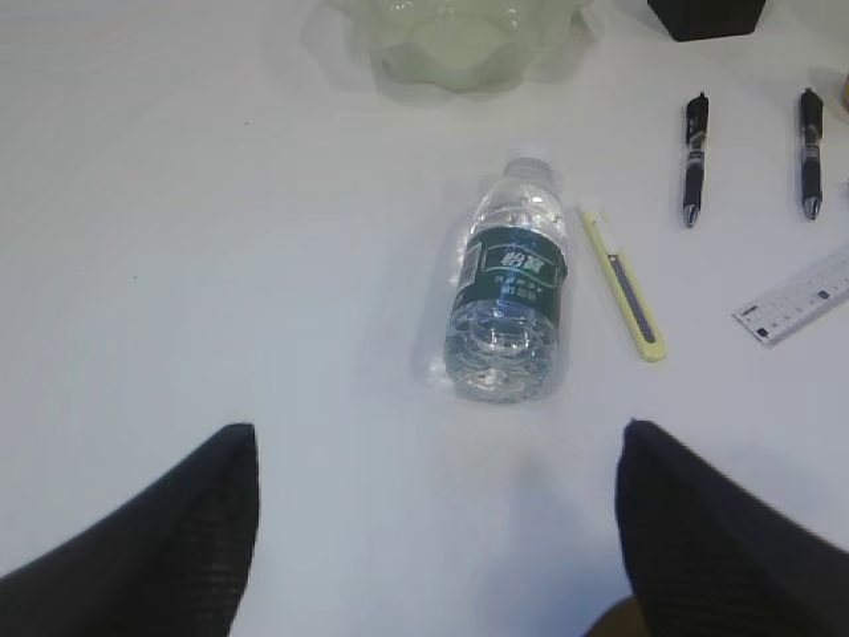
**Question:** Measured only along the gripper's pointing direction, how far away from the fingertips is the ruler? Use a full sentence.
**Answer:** The approach depth from the fingertips to the ruler is about 273 millimetres.

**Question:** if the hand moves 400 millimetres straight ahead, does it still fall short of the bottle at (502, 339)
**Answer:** no

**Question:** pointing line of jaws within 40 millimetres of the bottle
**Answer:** no

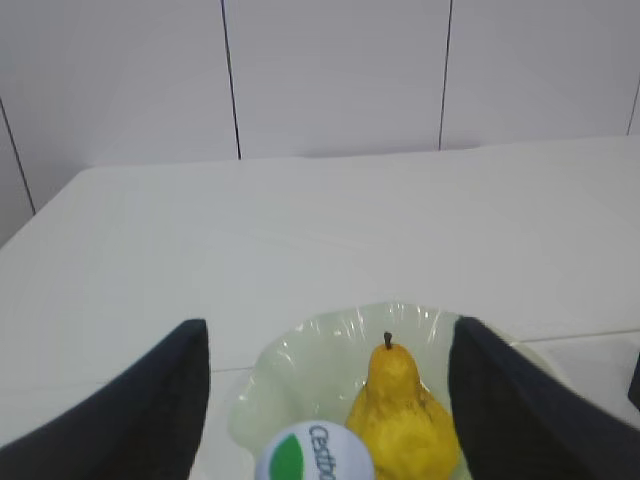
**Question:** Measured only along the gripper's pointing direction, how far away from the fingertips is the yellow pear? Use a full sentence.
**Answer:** The approach depth from the fingertips to the yellow pear is about 126 millimetres.

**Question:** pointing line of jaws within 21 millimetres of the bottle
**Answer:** no

